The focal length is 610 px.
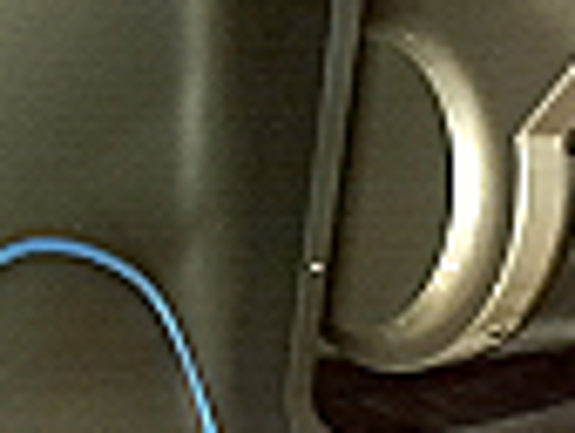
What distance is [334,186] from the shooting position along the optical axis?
0.20 meters

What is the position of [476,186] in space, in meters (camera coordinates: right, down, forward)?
(0.049, -0.008, 0.171)

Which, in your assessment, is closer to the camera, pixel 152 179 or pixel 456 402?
pixel 152 179

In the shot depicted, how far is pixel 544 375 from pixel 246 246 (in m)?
0.19

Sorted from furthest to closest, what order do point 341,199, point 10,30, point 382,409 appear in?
1. point 382,409
2. point 341,199
3. point 10,30

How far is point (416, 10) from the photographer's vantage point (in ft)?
0.62

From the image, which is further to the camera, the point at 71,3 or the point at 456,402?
the point at 456,402

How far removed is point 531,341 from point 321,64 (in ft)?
0.36

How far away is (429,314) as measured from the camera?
185mm

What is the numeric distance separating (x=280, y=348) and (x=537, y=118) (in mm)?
108

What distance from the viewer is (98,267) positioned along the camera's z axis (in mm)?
199

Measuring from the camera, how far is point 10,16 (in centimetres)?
17.9

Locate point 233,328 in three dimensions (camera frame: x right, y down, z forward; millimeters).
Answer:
(-20, 41, 224)

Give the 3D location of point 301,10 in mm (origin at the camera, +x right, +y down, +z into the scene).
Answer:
(4, -65, 198)

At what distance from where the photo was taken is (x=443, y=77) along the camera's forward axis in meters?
0.18

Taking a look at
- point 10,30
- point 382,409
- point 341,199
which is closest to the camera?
point 10,30

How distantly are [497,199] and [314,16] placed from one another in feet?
0.26

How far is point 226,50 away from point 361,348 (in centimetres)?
11.2

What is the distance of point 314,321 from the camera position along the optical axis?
213 millimetres

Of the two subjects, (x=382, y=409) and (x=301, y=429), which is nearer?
(x=301, y=429)

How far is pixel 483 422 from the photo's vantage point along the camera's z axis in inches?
10.80

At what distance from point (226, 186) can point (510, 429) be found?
6.78 inches

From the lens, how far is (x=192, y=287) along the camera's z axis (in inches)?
8.68
